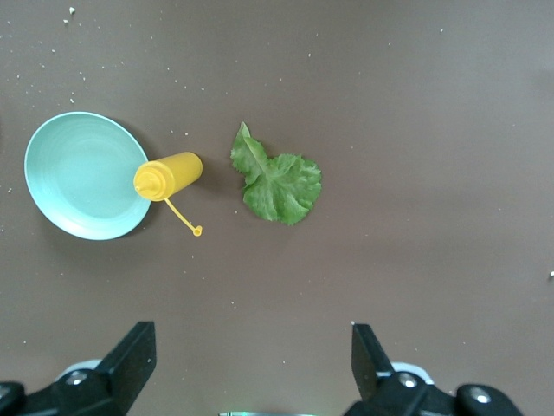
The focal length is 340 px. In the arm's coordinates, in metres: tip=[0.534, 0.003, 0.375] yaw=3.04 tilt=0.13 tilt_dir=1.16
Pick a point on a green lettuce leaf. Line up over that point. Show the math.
Green lettuce leaf: pixel (278, 182)
Spot straight below the gripper: (279, 191)
Gap right in the image ≈ -0.001 m
Gap up in the image ≈ 0.014 m
Image right, in the arm's axes = (cos(yaw), sin(yaw)) = (cos(3.04), sin(3.04)) = (-0.995, 0.101)
Image up, in the arm's axes = (-sin(yaw), cos(yaw)) = (-0.101, -0.995)
Move = gap right × image right + gap up × image up = -0.001 × (-0.995, 0.101) + 0.014 × (-0.101, -0.995) = (0.000, -0.014) m
Target = tip + move = (0.534, 0.003) + (0.000, -0.014) = (0.534, -0.011) m
Distance to move = √(0.000² + (-0.014)²) = 0.014 m
Already lined up (within 0.02 m)? 0.014 < 0.02, so yes
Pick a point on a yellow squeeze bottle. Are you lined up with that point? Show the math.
Yellow squeeze bottle: pixel (169, 177)
Spot straight below the gripper: (279, 191)
Gap right in the image ≈ -0.124 m
Gap up in the image ≈ 0.043 m
Image right, in the arm's axes = (cos(yaw), sin(yaw)) = (cos(3.04), sin(3.04)) = (-0.995, 0.101)
Image up, in the arm's axes = (-sin(yaw), cos(yaw)) = (-0.101, -0.995)
Move = gap right × image right + gap up × image up = -0.124 × (-0.995, 0.101) + 0.043 × (-0.101, -0.995) = (0.119, -0.055) m
Target = tip + move = (0.534, 0.003) + (0.119, -0.055) = (0.653, -0.052) m
Distance to move = √(0.119² + (-0.055)²) = 0.131 m
Lined up (within 0.02 m)? 0.131 ≥ 0.02, so no
